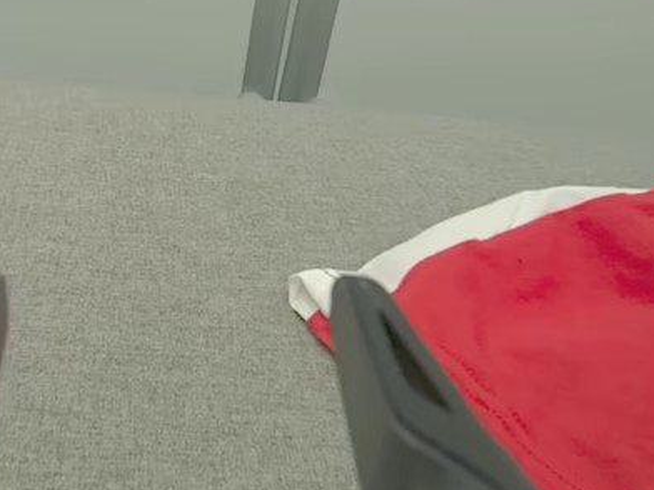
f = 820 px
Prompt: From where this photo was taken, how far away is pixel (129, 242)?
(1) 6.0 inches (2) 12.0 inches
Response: (2)

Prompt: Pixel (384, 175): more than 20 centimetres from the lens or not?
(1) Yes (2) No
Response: (1)

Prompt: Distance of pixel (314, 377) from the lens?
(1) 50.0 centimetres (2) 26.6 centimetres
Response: (2)

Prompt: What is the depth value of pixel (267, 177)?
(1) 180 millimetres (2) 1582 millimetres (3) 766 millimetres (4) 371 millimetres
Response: (4)

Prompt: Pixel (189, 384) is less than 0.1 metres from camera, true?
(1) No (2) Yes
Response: (1)

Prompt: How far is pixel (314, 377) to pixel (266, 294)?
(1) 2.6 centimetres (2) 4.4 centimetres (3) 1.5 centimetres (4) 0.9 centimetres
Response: (2)

